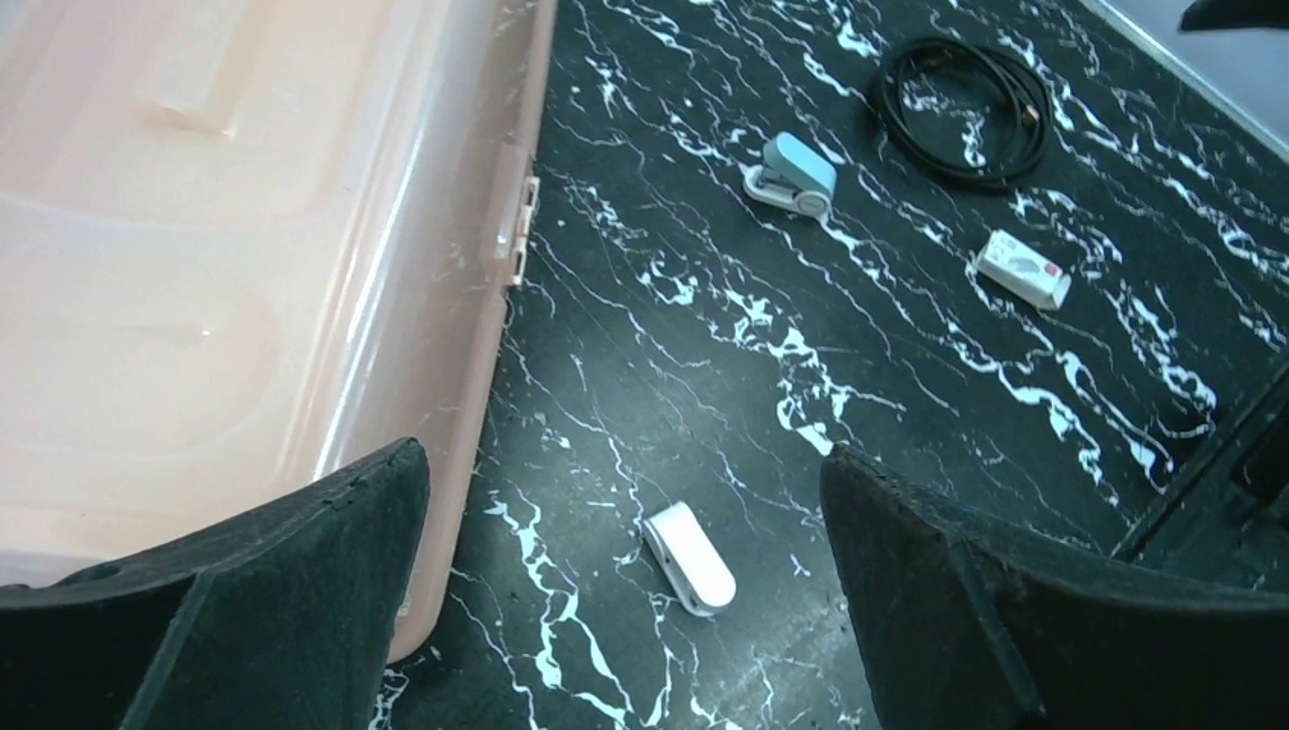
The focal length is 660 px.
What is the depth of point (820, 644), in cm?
38.8
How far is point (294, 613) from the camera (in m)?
0.090
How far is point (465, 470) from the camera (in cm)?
29.0
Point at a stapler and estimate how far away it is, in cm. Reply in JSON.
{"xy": [789, 181], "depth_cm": 49.5}
